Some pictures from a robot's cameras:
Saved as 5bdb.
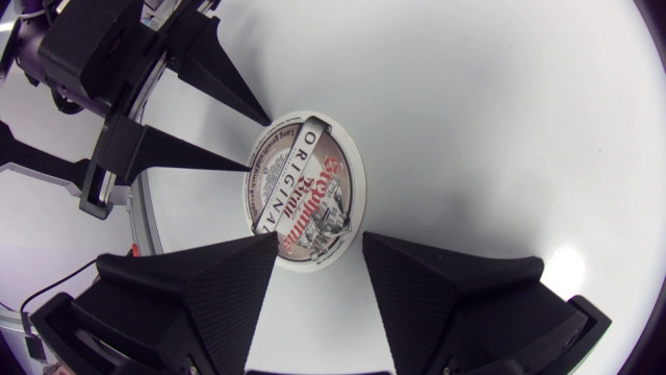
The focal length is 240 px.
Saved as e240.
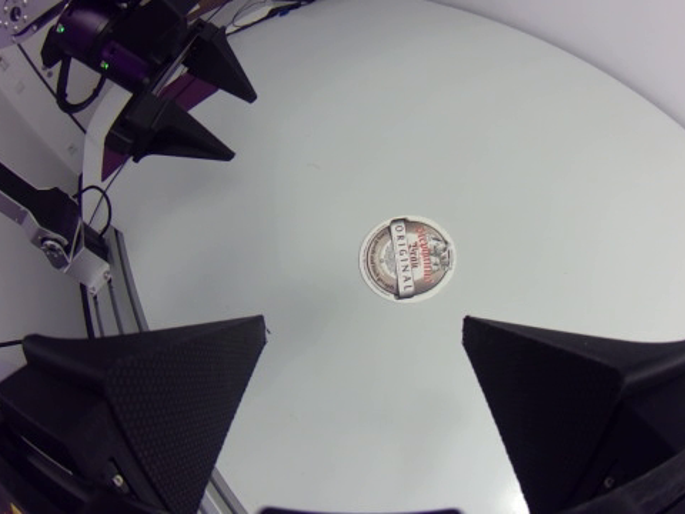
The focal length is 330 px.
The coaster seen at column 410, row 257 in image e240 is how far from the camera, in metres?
0.335 m
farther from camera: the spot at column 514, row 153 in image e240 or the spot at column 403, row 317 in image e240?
the spot at column 514, row 153 in image e240
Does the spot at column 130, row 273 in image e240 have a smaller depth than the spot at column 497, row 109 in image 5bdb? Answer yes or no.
no
